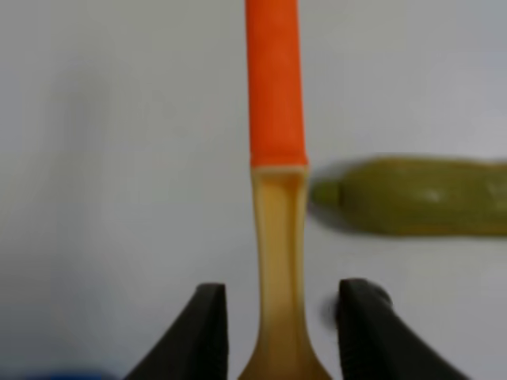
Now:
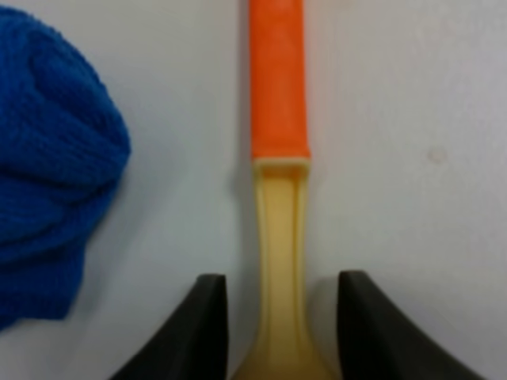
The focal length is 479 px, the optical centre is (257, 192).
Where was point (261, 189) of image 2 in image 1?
moved
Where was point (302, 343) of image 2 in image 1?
moved
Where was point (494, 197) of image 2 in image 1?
out of view
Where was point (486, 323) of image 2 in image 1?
out of view
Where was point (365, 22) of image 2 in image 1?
out of view
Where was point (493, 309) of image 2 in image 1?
out of view
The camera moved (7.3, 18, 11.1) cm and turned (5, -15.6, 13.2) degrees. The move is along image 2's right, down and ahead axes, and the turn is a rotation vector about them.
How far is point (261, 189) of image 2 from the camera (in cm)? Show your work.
Match in image 1: it moved, so can't triangulate
Depth by eye ~ 12.1 cm
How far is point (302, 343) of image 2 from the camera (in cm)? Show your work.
Match in image 1: it moved, so can't triangulate
Depth by eye ~ 11.3 cm
